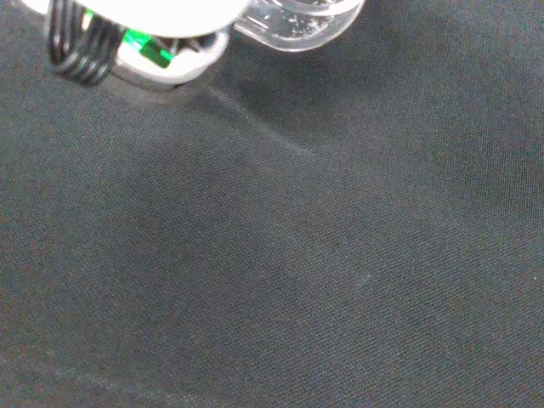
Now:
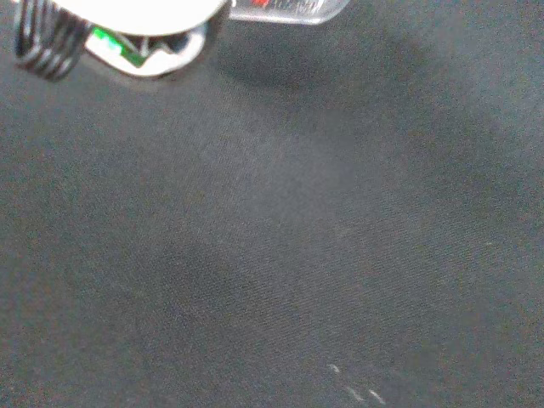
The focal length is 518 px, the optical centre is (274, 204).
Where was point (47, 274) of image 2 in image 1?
out of view
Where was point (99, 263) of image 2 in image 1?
[59, 350]
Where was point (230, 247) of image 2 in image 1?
[225, 313]
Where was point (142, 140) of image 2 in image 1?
[106, 185]
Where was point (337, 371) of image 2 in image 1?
out of view
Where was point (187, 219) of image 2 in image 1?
[168, 282]
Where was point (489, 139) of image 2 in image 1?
[523, 151]
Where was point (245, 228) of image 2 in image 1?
[241, 286]
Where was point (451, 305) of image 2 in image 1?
[499, 361]
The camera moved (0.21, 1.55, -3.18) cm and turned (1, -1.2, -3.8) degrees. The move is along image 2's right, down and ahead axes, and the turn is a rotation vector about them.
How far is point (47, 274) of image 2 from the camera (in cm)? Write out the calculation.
In image 1: out of view, so can't triangulate
Depth ≈ 15.1 cm
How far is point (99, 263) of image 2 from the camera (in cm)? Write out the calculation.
In image 1: (59, 350)
Lens distortion: small
Corrected for the turn = (59, 350) rotated by (-1, 1.2, 3.8) degrees = (61, 344)
Shift in y = 344 - 263 = 81 px
Pixels from centre = 344 - 204 = 140 px
Depth = (focal length · move down - pixels from centre · move ahead) / shift = (518 · 1.55 - 140 · (-3.18)) / 81 = (802.9 - (-445.2)) / 81 = 1248.1 / 81 = 15.4 cm
